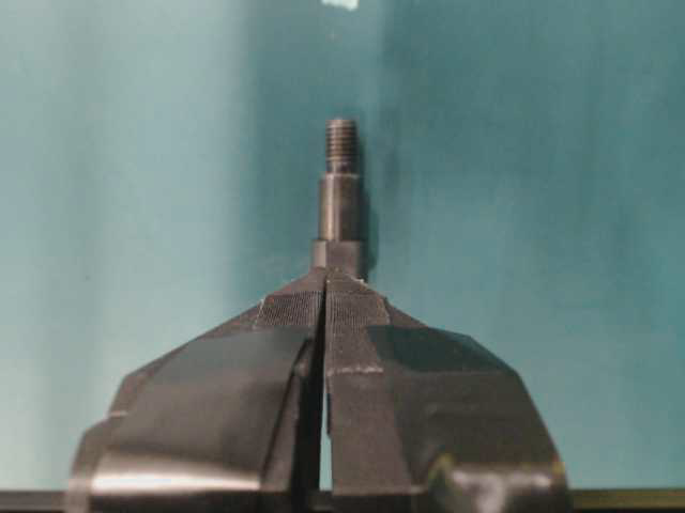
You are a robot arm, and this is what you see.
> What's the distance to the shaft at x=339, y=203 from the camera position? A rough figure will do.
0.20 m
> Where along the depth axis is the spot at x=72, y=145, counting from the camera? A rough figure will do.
0.21 m
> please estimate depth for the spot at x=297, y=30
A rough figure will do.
0.20 m
